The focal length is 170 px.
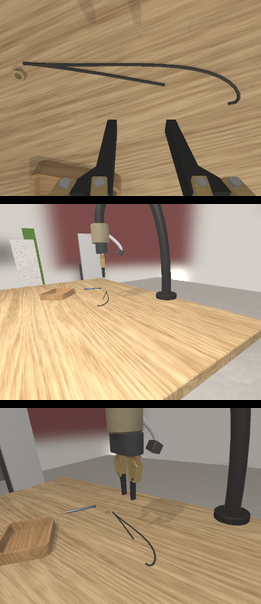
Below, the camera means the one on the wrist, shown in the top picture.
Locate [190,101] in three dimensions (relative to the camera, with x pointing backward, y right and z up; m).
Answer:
(-0.221, 0.078, -0.004)

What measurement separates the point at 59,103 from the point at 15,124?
0.080 metres

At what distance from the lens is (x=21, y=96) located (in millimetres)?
216

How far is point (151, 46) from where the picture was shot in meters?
0.186

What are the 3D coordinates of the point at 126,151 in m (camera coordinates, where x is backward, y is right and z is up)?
(-0.268, -0.007, -0.087)

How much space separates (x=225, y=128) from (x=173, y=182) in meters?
0.145

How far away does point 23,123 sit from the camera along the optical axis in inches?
9.36

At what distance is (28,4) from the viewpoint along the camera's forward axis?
6.49 inches

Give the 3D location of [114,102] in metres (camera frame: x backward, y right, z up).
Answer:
(-0.222, -0.021, -0.007)

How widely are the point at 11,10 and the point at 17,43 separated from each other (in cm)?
3.2

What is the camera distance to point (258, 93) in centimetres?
21.6

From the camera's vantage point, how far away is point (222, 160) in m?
0.282

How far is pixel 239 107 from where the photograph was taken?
22.7 centimetres

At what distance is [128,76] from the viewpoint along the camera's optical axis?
0.203m

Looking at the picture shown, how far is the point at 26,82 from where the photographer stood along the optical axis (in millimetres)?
206
